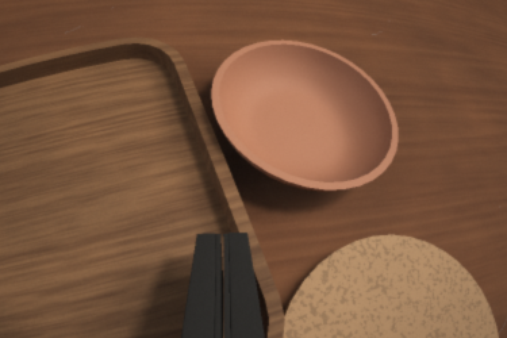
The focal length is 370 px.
> The distance from the gripper fingertips to the spot at (364,98) is what?
10.3 cm
> how far do the fingers have to go forward to get to the bowl near (304,115)
7.2 cm
> If the jaws kept going straight ahead, would they pass within 2 cm of the bowl near (304,115)?
no
> For alignment with the tray near (22,244), what lateral step should the arm take?
left 7.2 cm
> For alignment with the spot at (349,58), what lateral step should the arm take?
right 7.3 cm
> What distance along the pointing axis separates the jaws from the tray near (22,244)?
0.7 cm
